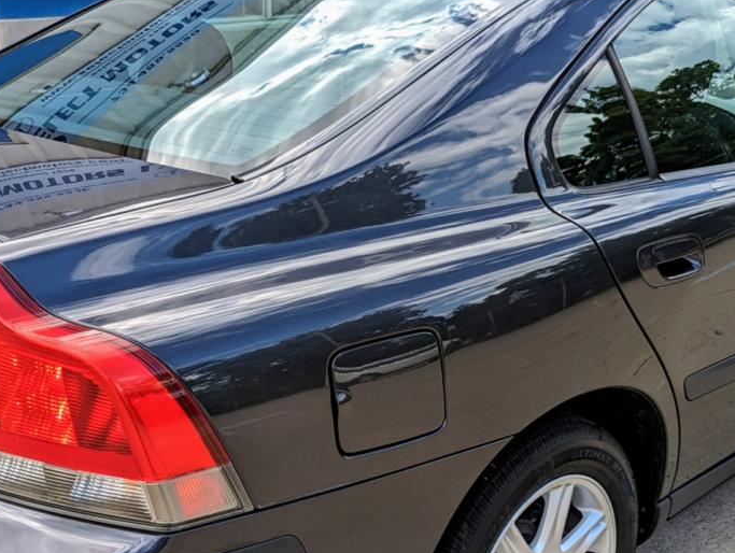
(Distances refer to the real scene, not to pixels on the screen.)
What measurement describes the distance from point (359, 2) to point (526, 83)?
0.49m

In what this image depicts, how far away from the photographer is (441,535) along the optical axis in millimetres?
2013

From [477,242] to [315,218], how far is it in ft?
1.04

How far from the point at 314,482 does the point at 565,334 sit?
2.08 feet

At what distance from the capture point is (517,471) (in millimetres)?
2116

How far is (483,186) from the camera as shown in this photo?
216cm

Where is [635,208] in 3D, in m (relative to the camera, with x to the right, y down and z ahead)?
(0.57, -0.14, 2.39)

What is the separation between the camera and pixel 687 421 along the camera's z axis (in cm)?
259

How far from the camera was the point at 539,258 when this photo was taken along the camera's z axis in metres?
2.14

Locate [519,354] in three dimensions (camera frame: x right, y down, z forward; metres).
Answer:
(0.28, 0.14, 2.06)

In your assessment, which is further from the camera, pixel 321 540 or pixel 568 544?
pixel 568 544

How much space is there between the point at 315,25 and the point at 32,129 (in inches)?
25.5

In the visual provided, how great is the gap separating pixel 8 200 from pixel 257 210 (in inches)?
16.8

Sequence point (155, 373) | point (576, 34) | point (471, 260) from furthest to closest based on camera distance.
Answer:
point (576, 34)
point (471, 260)
point (155, 373)

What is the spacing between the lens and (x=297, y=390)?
1744 mm

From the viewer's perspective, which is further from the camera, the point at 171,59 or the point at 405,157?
the point at 171,59

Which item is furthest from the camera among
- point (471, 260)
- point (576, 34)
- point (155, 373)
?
point (576, 34)

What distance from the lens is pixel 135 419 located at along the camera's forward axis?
1623mm

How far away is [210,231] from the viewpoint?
6.13 ft

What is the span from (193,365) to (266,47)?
1019mm

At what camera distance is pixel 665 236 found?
2406 mm

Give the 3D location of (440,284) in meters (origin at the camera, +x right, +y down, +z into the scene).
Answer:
(0.13, 0.01, 1.97)

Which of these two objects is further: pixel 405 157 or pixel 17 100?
pixel 17 100
